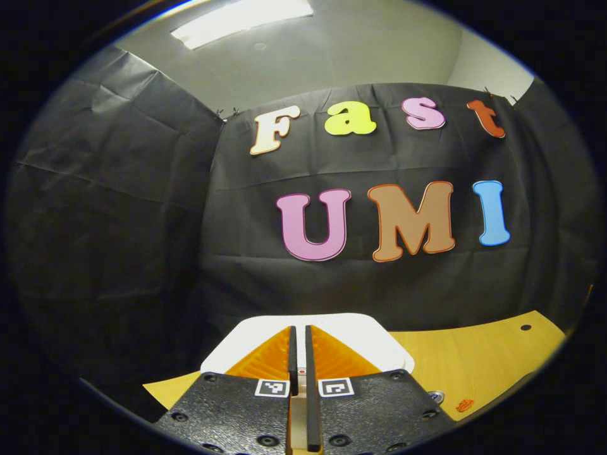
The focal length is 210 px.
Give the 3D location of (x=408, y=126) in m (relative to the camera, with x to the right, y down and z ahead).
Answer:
(0.423, -0.459, 0.624)

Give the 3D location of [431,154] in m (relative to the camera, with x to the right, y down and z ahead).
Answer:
(0.475, -0.308, 0.584)

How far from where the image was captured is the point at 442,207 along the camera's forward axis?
562 millimetres

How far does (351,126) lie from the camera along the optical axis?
725 mm

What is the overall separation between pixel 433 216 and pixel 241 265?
77.6 centimetres

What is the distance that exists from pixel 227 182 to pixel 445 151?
95.3 centimetres

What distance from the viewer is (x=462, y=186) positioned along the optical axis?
1.748 ft

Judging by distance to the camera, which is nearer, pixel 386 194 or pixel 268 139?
pixel 386 194

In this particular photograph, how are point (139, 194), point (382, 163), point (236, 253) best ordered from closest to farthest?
point (139, 194)
point (382, 163)
point (236, 253)

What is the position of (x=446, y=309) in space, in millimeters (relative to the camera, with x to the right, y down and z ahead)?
(516, 333, 527)

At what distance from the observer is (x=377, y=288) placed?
65.1 cm

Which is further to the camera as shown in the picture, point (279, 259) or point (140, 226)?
point (279, 259)

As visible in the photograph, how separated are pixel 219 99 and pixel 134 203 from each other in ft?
4.779

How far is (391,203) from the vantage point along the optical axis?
63.5 cm

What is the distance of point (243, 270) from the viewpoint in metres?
0.806

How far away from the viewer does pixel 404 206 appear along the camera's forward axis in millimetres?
616

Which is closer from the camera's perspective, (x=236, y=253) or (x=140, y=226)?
(x=140, y=226)

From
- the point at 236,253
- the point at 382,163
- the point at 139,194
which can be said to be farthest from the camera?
the point at 236,253

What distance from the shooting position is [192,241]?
78.3 cm

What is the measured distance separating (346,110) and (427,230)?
674mm

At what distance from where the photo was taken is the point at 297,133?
811 millimetres

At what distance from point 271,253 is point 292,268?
0.114 meters

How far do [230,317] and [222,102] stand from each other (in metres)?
1.793
